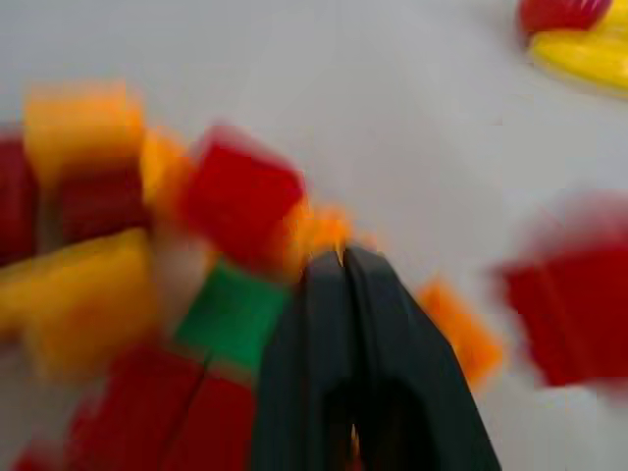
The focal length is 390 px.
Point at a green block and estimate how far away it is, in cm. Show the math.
Position in the image: (223, 326)
Edges: (213, 360), (248, 274)
Span in the image = √((248 - 213)² + (360 - 274)²) = 93 px
Physical span ≈ 3.0 cm
Depth = focal length · physical span / span in the image = 390 · 3.0 / 93 = 12.6 cm
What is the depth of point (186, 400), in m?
0.11
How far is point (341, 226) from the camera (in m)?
0.15
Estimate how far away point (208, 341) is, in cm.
11.7
